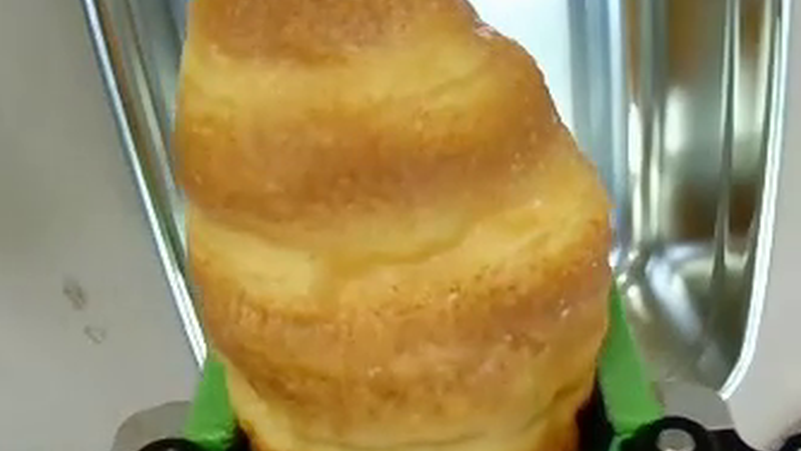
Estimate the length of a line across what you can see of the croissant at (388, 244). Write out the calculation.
True size: about 5.3 cm
Edges: (188, 257), (610, 230)
Size in pixels = sqrt((610 - 188)^2 + (257 - 230)^2) = 423 px
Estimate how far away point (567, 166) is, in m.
0.11
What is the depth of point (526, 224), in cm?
10.0
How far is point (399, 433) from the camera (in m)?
0.10
